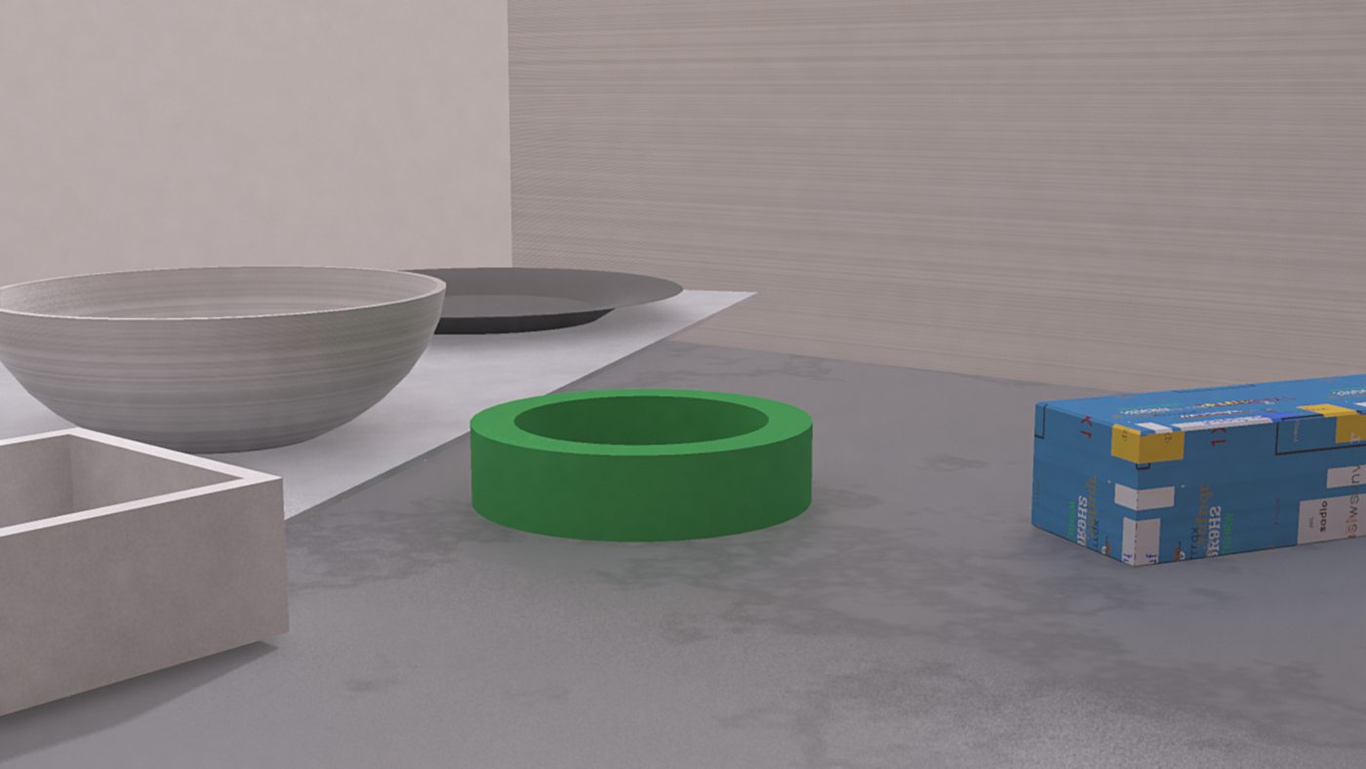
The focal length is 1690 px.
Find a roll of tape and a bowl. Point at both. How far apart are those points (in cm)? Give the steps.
Roll of tape: pixel (641, 475), depth ≈ 45.5 cm
Bowl: pixel (218, 359), depth ≈ 51.2 cm
Offset across the image ≈ 13.3 cm
Depth offset = 51.2 − 45.5 = 5.7 cm
Total distance = √(offset across the image² + depth offset²) = √(13.3² + 5.7²) = 14.5 cm
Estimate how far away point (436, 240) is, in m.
4.460
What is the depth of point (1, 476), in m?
0.404
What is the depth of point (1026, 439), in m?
0.591
